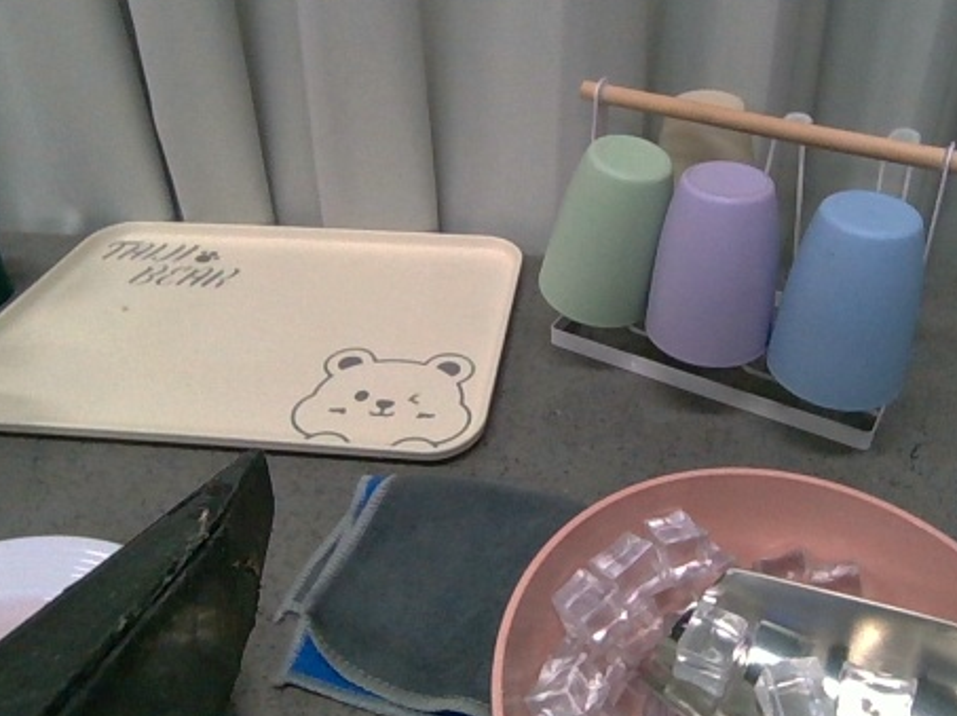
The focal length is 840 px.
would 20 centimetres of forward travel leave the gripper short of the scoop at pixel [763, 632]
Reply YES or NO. NO.
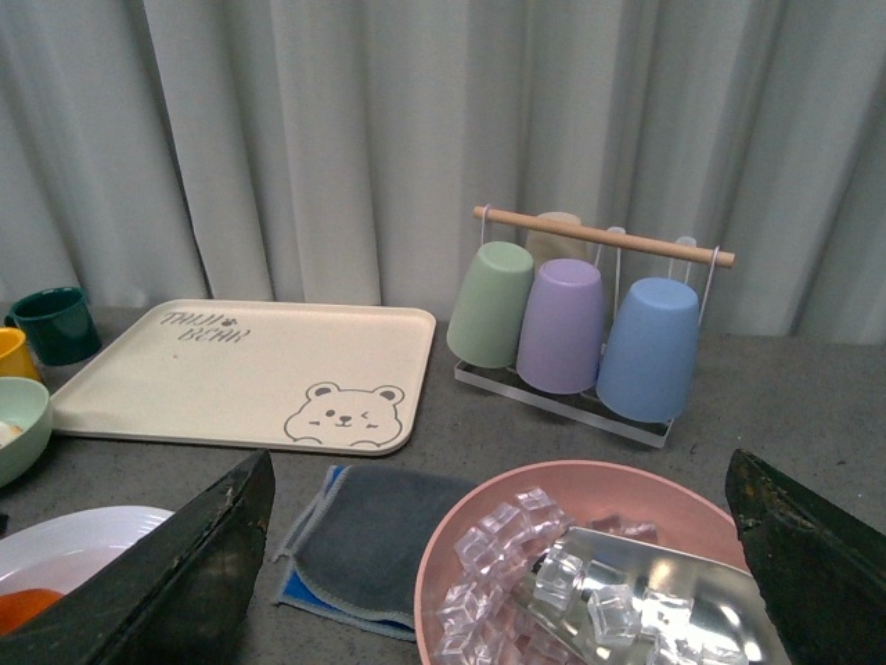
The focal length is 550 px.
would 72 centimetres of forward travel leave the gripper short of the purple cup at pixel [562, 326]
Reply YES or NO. NO.
